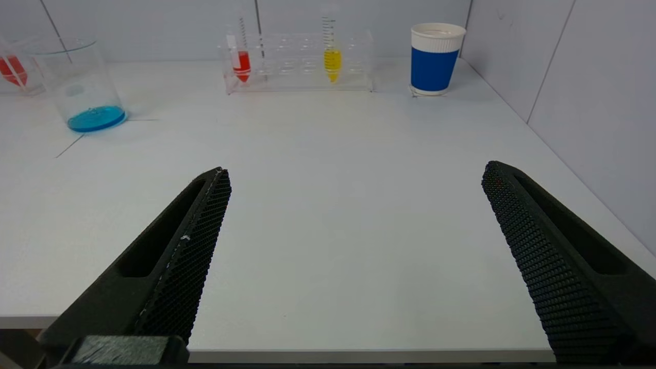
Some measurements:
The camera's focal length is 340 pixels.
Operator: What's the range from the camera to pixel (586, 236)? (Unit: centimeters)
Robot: 8.5
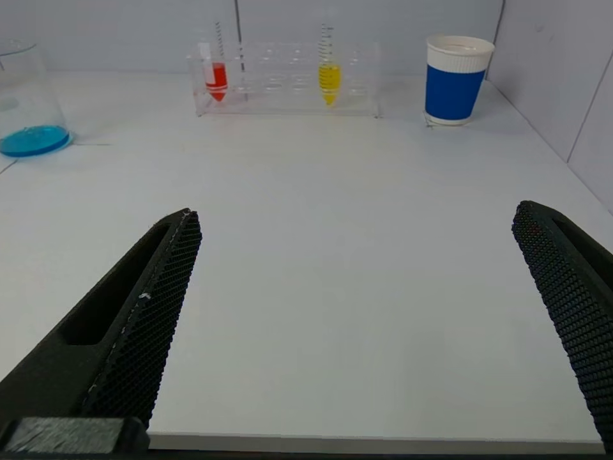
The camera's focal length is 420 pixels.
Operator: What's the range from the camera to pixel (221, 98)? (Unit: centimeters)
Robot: 55.2
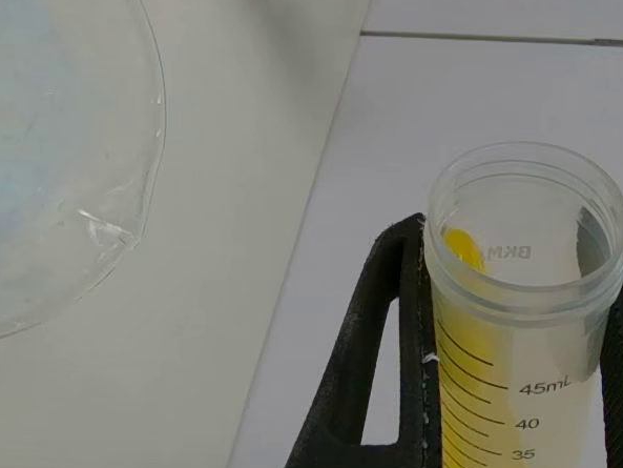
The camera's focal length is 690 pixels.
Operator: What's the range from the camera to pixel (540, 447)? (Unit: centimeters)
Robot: 11.7
